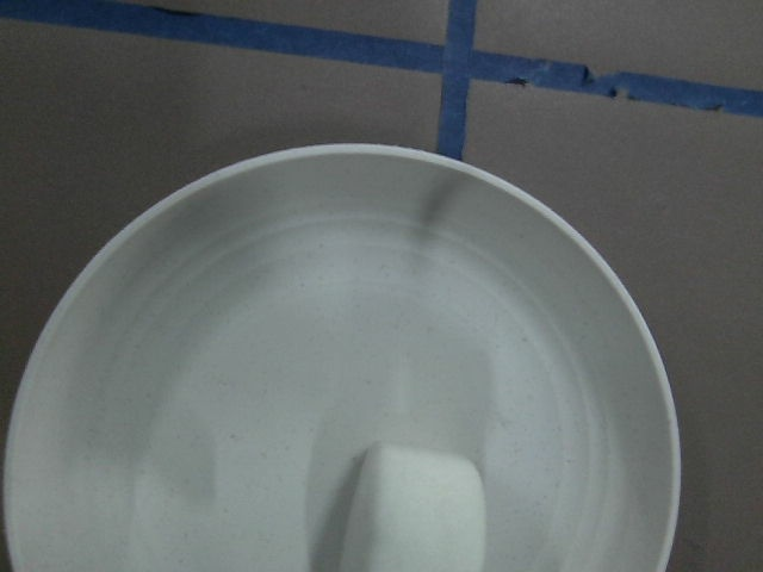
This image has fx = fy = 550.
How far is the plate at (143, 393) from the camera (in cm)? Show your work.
Real size ≈ 21.2 cm
Edges: (30, 358), (659, 358)
Size in the image = 659 - 30 = 629 px
Distance from the camera = focal length * real size / size in the image = 550 * 21.2 / 629 = 18.5 cm
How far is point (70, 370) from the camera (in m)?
0.186
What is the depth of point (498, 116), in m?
0.213
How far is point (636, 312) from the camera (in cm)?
19.4
